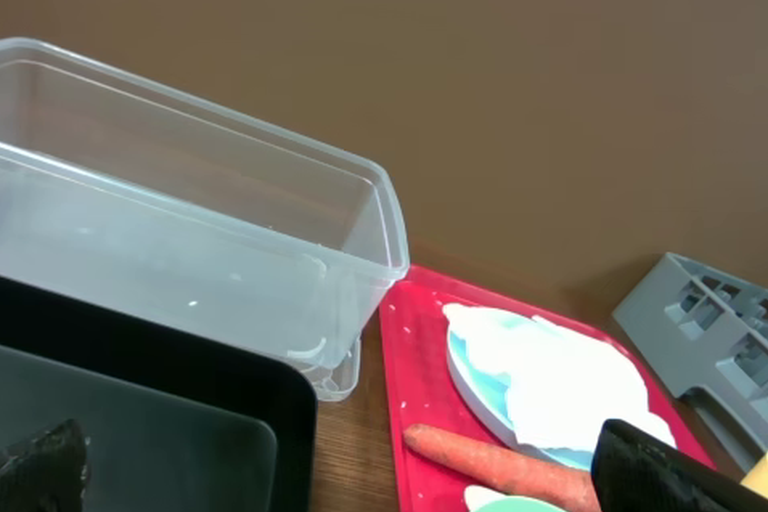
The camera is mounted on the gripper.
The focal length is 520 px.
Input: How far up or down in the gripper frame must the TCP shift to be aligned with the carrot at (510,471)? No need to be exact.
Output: Down 19 cm.
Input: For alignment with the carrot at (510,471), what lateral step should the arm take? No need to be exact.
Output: Right 10 cm.
